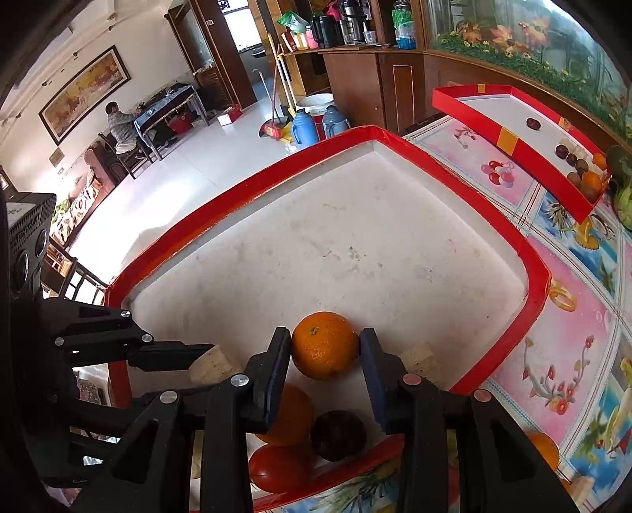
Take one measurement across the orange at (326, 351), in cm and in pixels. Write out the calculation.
Real span ≈ 3.2 cm
Endpoints: (309, 315), (337, 375)
Apparent span = √((337 − 309)² + (375 − 315)²) = 66 px
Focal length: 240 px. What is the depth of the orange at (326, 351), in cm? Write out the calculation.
Depth = focal length × real span / apparent span = 240 × 3.2 / 66 = 11.6 cm
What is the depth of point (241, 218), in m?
0.20
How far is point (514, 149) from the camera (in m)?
0.18
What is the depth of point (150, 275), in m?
0.18
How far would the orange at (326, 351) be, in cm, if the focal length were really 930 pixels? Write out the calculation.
Depth = focal length × real span / apparent span = 930 × 3.2 / 66 = 45.1 cm
